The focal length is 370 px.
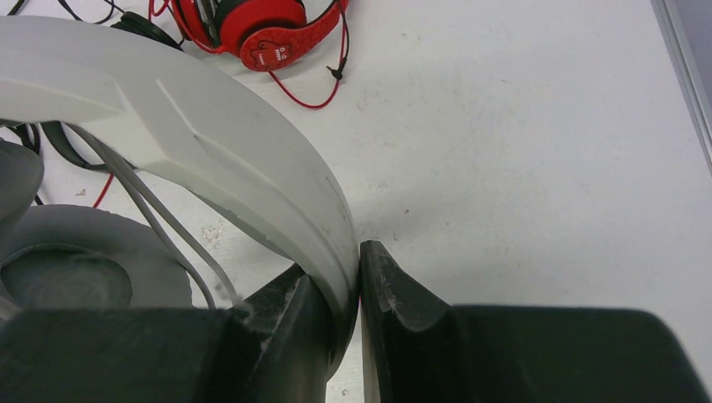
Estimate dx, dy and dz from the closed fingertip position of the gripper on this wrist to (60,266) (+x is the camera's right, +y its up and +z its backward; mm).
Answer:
(-129, -12, -14)

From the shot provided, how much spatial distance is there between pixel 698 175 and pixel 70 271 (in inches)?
20.65

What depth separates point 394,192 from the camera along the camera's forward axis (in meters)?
0.376

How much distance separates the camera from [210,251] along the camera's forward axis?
1.225 feet

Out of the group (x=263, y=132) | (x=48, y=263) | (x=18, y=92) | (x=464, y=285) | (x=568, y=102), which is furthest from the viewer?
(x=568, y=102)

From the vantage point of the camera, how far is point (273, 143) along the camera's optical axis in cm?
9.3

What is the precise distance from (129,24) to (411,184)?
0.315 m

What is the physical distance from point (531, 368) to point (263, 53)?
1.216ft

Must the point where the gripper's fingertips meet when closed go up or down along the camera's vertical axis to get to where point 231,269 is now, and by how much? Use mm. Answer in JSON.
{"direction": "down", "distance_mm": 51}

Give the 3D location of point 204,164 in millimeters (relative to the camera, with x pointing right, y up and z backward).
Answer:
(-30, 8, -74)

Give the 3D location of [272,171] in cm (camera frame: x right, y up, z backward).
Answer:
(-1.9, 0.7, -8.6)

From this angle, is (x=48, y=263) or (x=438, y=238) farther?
(x=438, y=238)

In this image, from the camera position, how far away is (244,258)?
0.372 metres

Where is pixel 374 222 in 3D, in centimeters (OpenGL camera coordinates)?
(2.2, -2.2, -37.2)

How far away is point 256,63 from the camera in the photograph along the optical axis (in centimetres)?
36.1

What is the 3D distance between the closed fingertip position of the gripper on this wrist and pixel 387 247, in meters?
0.223

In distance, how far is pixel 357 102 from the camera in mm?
394

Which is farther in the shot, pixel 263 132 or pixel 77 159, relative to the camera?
pixel 77 159

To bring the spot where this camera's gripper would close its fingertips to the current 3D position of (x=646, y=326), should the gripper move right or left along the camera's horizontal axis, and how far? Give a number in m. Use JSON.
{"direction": "right", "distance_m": 0.030}

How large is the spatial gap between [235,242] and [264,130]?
1.000ft

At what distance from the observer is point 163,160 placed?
0.230ft

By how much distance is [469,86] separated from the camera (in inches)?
15.40

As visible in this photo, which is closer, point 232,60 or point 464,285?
point 464,285

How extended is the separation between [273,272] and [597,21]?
44.3cm

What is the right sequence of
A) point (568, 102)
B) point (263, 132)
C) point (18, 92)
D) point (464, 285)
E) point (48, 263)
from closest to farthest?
1. point (18, 92)
2. point (263, 132)
3. point (48, 263)
4. point (464, 285)
5. point (568, 102)

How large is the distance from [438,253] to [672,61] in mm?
331

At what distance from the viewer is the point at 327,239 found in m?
0.095
